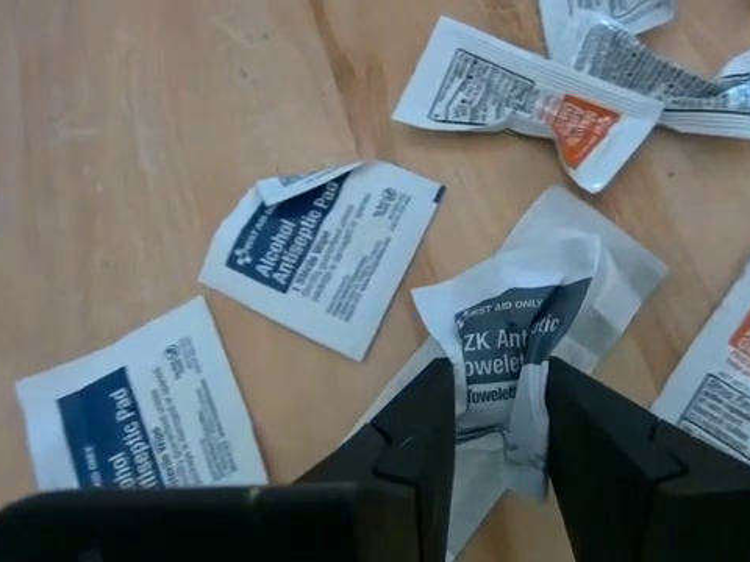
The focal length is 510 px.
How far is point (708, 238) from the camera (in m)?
0.118
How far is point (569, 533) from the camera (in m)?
0.087
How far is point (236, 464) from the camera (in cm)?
11.7
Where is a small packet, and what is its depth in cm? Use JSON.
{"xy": [738, 106], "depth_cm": 11.7}
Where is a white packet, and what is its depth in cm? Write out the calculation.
Location: (136, 419)
Edges: (31, 457), (237, 388)
Size in the image = √((237 - 31)² + (457 - 388)²) = 217 px
Physical size ≈ 5.4 cm
Depth = focal length · physical size / size in the image = 510 · 5.4 / 217 = 12.7 cm
